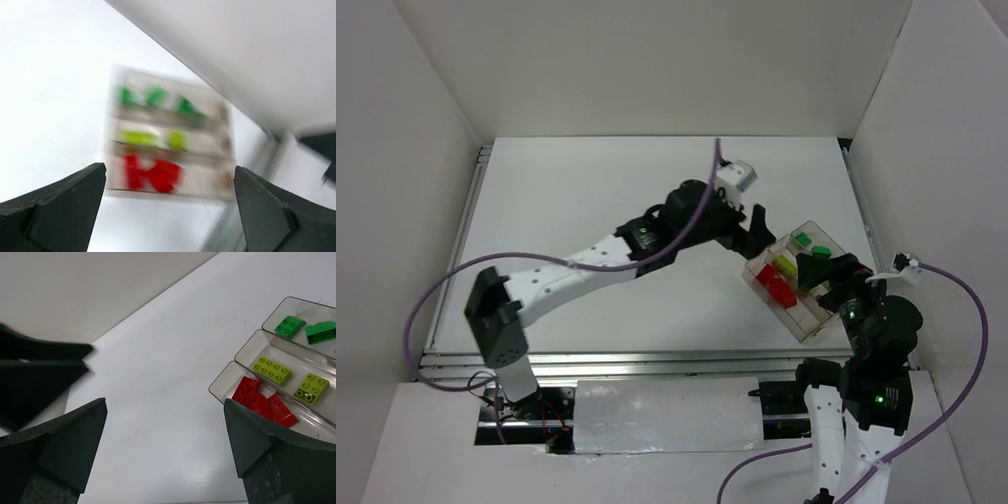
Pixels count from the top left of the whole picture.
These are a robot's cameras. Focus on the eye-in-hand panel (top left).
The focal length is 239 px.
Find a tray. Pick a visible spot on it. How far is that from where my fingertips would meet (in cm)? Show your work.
Where the fingertips would meet: at (168, 170), depth ≈ 14.9 cm
Tray: at (211, 185), depth ≈ 48.3 cm
Ahead = object depth - fingertip depth = 48.3 - 14.9 = 33.4 cm
Right of the fingertips ≈ 7.4 cm
Down from the fingertips ≈ 6.8 cm
Total distance = √(ahead² + right² + down²) = √(33.4² + 7.4² + 6.8²) = 34.9 cm
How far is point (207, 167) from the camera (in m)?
0.49
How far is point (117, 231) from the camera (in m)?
0.39
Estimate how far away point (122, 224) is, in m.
0.40
